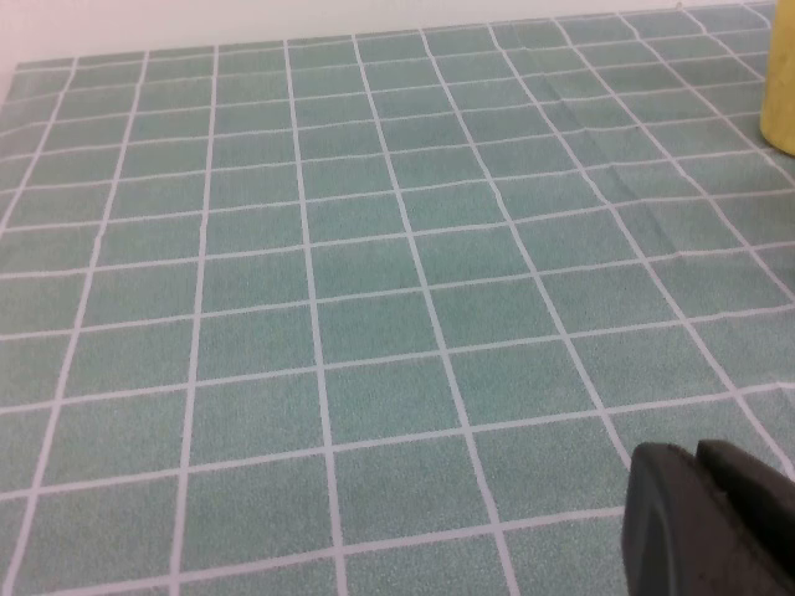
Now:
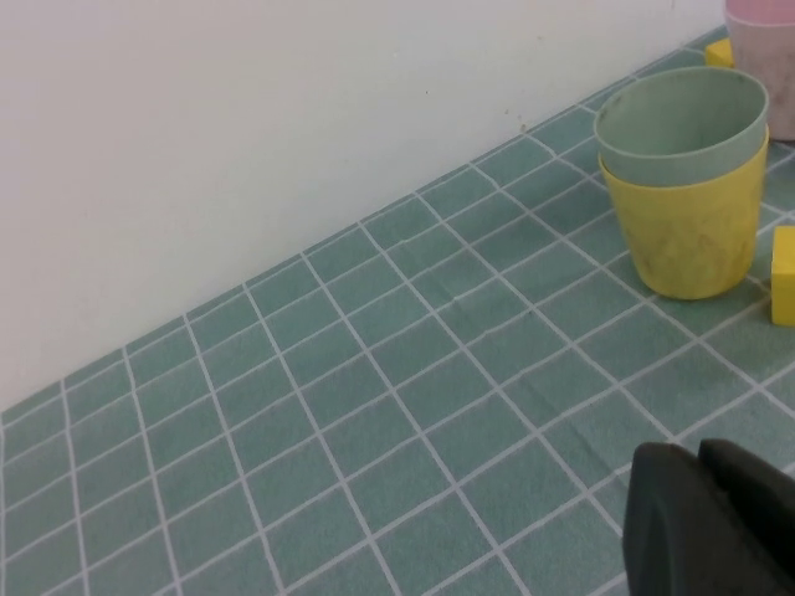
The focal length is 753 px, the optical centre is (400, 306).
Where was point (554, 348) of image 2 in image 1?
[651, 158]
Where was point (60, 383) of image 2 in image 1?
[144, 53]
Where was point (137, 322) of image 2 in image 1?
[239, 26]
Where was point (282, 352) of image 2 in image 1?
[372, 90]
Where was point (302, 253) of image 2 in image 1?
[419, 31]
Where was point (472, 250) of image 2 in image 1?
[594, 72]
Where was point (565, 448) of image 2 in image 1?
[634, 227]
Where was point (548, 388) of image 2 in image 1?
[634, 182]
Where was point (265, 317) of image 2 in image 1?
[364, 63]
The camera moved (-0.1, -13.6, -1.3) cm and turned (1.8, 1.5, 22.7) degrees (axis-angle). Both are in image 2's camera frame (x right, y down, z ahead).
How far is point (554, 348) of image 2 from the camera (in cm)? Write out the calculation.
In image 1: (651, 158)
Lens distortion: small
Corrected for the turn = (651, 158) rotated by (-1.8, -1.5, -22.7) degrees = (557, 103)
Shift in y = 103 - 348 = -245 px
Pixels from centre = 103 - 306 = -203 px
Depth = (focal length × move down - pixels from centre × move ahead) / shift = (753 × (-13.6) - (-203) × (-1.3)) / (-245) = (-10240.8 - 263.9) / (-245) = -10504.7 / (-245) = 42.9 cm
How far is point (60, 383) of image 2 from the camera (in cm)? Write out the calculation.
In image 1: (144, 53)
Lens distortion: small
Corrected for the turn = (144, 53) rotated by (-1.8, -1.5, -22.7) degrees = (51, 198)
Shift in y = 198 - 383 = -185 px
Pixels from centre = 198 - 306 = -108 px
Depth = (focal length × move down - pixels from centre × move ahead) / shift = (753 × (-13.6) - (-108) × (-1.3)) / (-185) = (-10240.8 - 140.4) / (-185) = -10381.2 / (-185) = 56.1 cm
